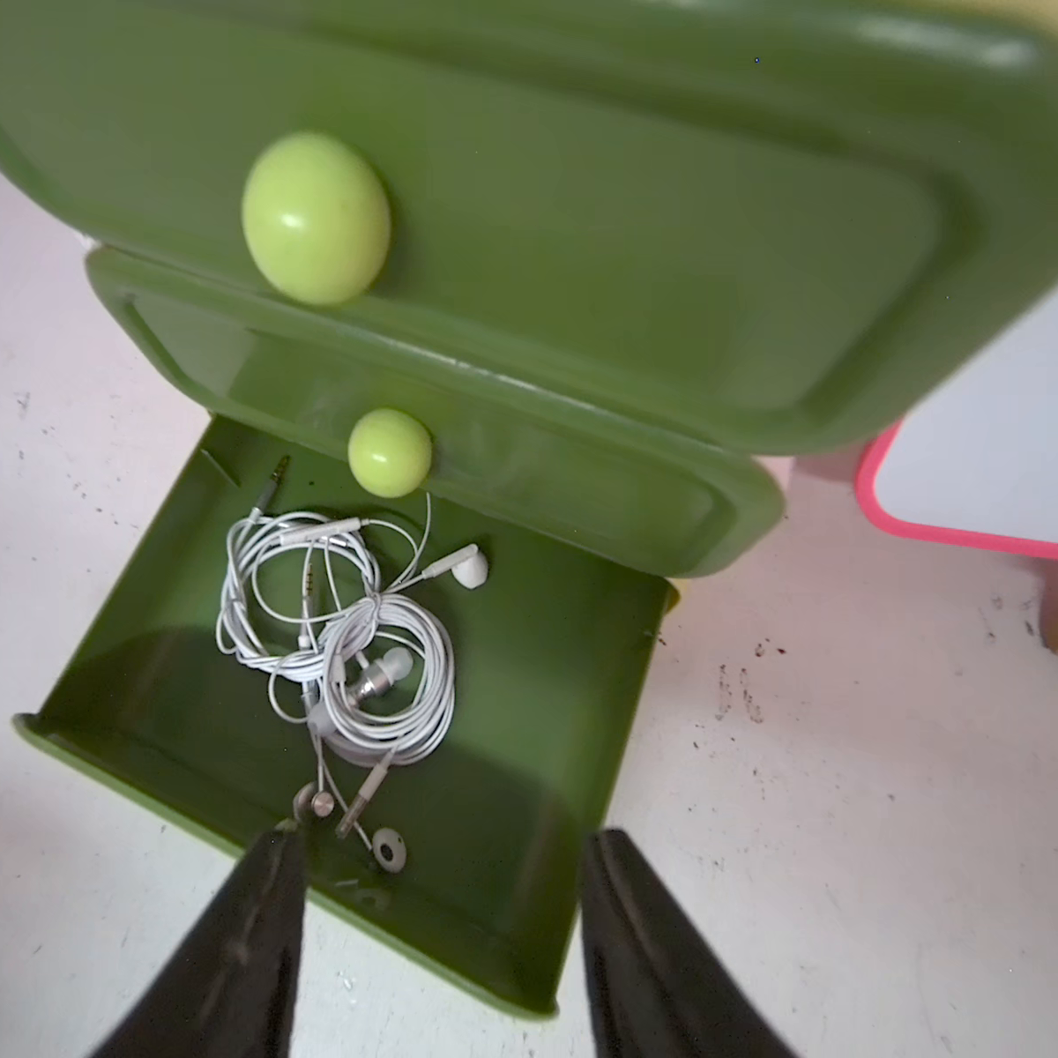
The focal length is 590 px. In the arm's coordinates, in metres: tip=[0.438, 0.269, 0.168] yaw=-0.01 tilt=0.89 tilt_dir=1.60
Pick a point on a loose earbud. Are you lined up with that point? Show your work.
Loose earbud: pixel (316, 805)
Spot straight below the gripper: (472, 837)
Error right in the picture ≈ -0.061 m
Error up in the picture ≈ 0.010 m
Picture right, in the arm's axes = (cos(yaw), sin(yaw)) = (cos(-0.01), sin(-0.01)) = (1.000, -0.010)
Picture up, in the arm's axes = (-sin(yaw), cos(yaw)) = (0.010, 1.000)
Move = error right × picture right + error up × picture up = -0.061 × (1.000, -0.010) + 0.010 × (0.010, 1.000) = (-0.061, 0.011) m
Target = tip + move = (0.438, 0.269) + (-0.061, 0.011) = (0.377, 0.280) m
Length of the move = √((-0.061)² + 0.011²) = 0.062 m
Lined up (within 0.02 m)? 0.062 ≥ 0.02, so no
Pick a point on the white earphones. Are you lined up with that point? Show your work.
White earphones: pixel (369, 659)
Spot straight below the gripper: (472, 837)
Error right in the picture ≈ -0.045 m
Error up in the picture ≈ 0.066 m
Picture right, in the arm's axes = (cos(yaw), sin(yaw)) = (cos(-0.01), sin(-0.01)) = (1.000, -0.010)
Picture up, in the arm's axes = (-sin(yaw), cos(yaw)) = (0.010, 1.000)
Move = error right × picture right + error up × picture up = -0.045 × (1.000, -0.010) + 0.066 × (0.010, 1.000) = (-0.044, 0.066) m
Target = tip + move = (0.438, 0.269) + (-0.044, 0.066) = (0.394, 0.335) m
Length of the move = √((-0.044)² + 0.066²) = 0.079 m
Lined up (within 0.02 m)? 0.079 ≥ 0.02, so no
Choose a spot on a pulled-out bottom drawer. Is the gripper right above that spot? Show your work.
Pulled-out bottom drawer: pixel (553, 733)
Spot straight below the gripper: (472, 837)
Error right in the picture ≈ 0.033 m
Error up in the picture ≈ 0.036 m
Picture right, in the arm's axes = (cos(yaw), sin(yaw)) = (cos(-0.01), sin(-0.01)) = (1.000, -0.010)
Picture up, in the arm's axes = (-sin(yaw), cos(yaw)) = (0.010, 1.000)
Move = error right × picture right + error up × picture up = 0.033 × (1.000, -0.010) + 0.036 × (0.010, 1.000) = (0.033, 0.036) m
Target = tip + move = (0.438, 0.269) + (0.033, 0.036) = (0.471, 0.305) m
Length of the move = √(0.033² + 0.036²) = 0.049 m
Lined up (within 0.02 m)? 0.049 ≥ 0.02, so no
